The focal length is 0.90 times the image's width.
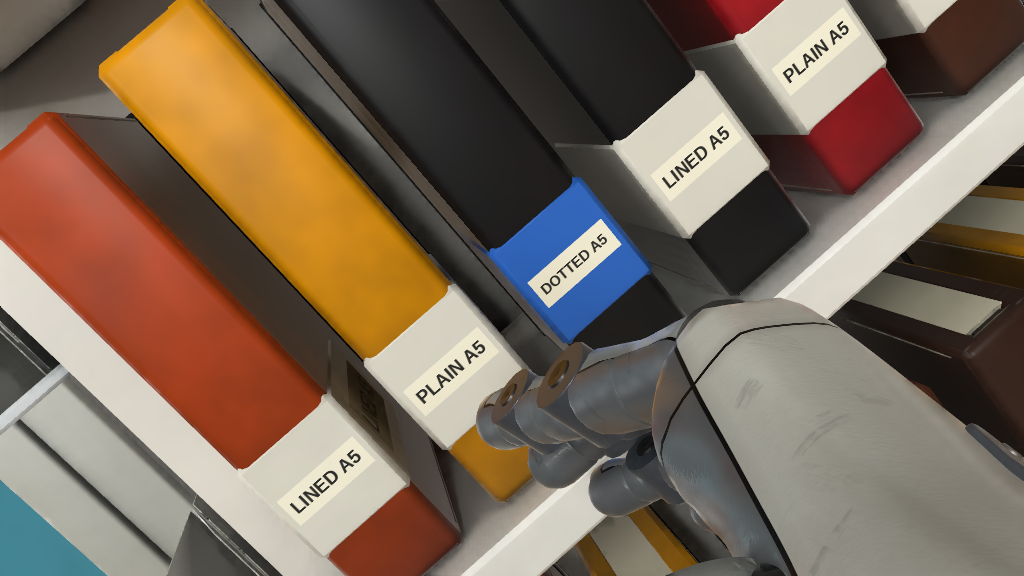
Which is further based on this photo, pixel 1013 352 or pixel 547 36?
pixel 1013 352

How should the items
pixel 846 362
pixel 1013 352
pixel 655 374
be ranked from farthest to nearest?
pixel 1013 352 > pixel 655 374 > pixel 846 362

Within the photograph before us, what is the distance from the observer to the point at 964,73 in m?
0.340

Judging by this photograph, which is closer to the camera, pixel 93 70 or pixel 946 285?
pixel 946 285

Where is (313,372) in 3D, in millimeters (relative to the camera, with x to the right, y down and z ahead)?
(-70, 30, 325)

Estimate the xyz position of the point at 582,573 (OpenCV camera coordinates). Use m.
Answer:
(0.041, 0.168, 0.543)

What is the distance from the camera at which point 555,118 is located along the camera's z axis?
1.205ft

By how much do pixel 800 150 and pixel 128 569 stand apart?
3.066 feet

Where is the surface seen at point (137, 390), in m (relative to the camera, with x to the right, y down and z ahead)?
(-0.194, 0.053, 0.478)

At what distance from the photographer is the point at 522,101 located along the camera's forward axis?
1.305 feet

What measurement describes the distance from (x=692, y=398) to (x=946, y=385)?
31.9cm

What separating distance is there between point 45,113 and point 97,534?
0.851m

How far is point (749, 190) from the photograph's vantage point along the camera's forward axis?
0.331 meters

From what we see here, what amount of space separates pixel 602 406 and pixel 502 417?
0.130 feet

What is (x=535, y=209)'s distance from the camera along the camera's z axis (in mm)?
317

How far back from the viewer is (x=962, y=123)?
0.328m

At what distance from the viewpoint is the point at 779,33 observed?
323 millimetres

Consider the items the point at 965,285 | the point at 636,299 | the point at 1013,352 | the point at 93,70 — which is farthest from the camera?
the point at 93,70

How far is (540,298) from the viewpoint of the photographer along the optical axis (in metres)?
0.322

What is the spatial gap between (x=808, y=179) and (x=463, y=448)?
16.9 cm

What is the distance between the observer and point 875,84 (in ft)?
1.094

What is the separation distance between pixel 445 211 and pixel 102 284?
0.134 m

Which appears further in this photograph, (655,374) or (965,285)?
(965,285)
